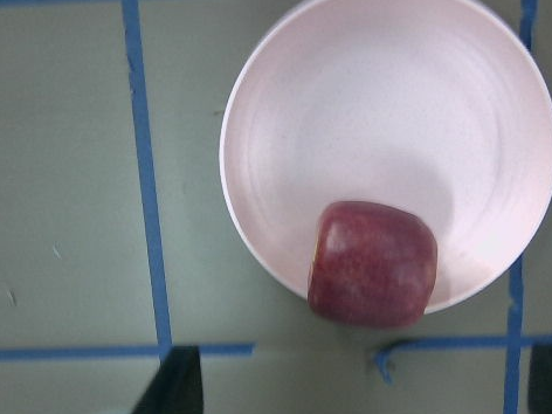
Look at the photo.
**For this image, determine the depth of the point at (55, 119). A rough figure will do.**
about 36 centimetres

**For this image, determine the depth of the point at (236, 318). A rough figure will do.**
about 38 centimetres

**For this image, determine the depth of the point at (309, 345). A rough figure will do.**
about 38 centimetres

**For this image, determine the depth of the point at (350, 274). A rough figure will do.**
about 29 centimetres

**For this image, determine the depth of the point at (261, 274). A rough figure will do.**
about 37 centimetres

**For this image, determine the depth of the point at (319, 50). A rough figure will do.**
about 33 centimetres

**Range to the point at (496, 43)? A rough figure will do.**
about 30 centimetres

